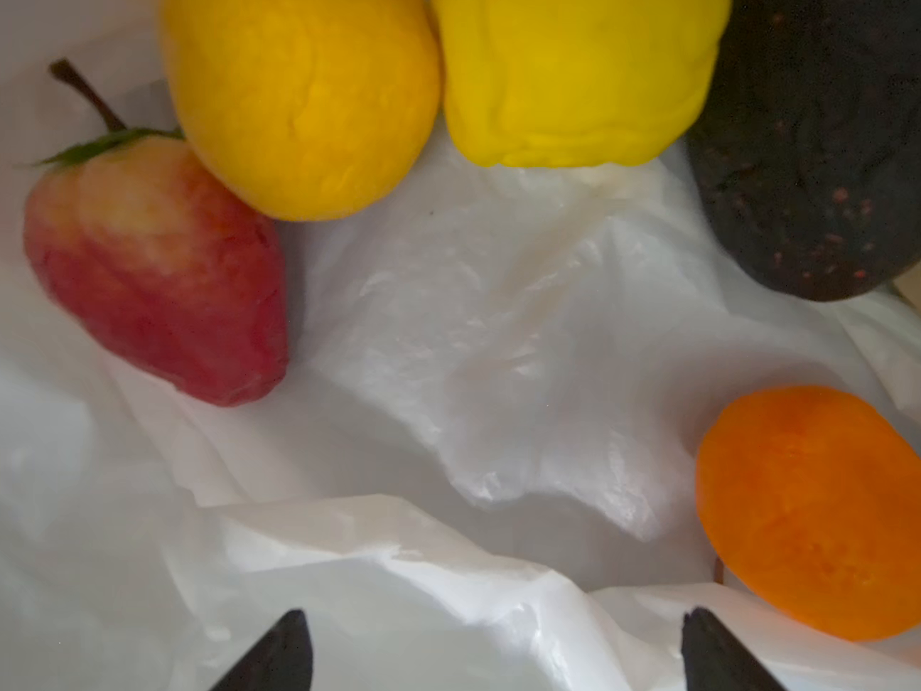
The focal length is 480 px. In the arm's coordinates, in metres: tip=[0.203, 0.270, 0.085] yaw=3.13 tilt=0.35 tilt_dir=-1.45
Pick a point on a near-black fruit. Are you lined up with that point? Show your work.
Near-black fruit: at (841, 134)
Going straight down, the gripper lands at: (501, 491)
Gap right in the image: about 0.073 m
Gap up in the image: about 0.094 m
Image right, in the arm's axes = (cos(yaw), sin(yaw)) = (cos(3.13), sin(3.13)) = (-1.000, 0.012)
Image up, in the arm's axes = (-sin(yaw), cos(yaw)) = (-0.012, -1.000)
Move = gap right * image right + gap up * image up = 0.073 * (-1.000, 0.012) + 0.094 * (-0.012, -1.000) = (-0.074, -0.093) m
Goal = tip + move = (0.203, 0.270) + (-0.074, -0.093) = (0.129, 0.177) m
Length of the move = sqrt((-0.074)^2 + (-0.093)^2) = 0.119 m
Lined up (within 0.02 m)? 0.119 >= 0.02, so no
